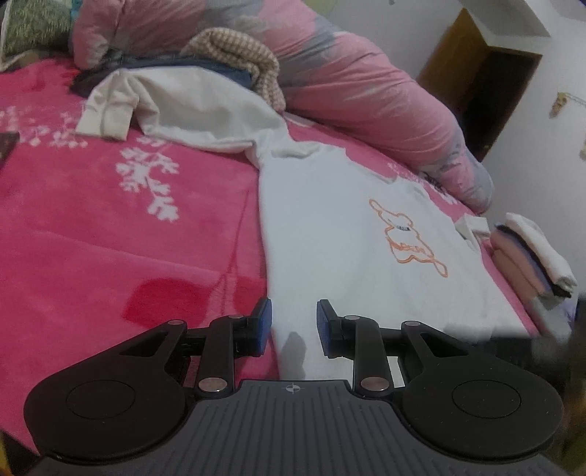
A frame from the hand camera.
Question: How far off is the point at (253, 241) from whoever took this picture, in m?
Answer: ~0.242 meters.

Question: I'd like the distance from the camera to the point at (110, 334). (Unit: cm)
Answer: ~10.3 centimeters.

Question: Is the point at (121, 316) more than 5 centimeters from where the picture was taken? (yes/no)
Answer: Yes.

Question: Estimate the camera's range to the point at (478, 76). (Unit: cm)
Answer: ~190.4 centimeters.

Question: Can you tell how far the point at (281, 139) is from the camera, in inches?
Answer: ~17.2 inches.

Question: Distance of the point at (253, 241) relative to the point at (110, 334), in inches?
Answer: ~6.1 inches.

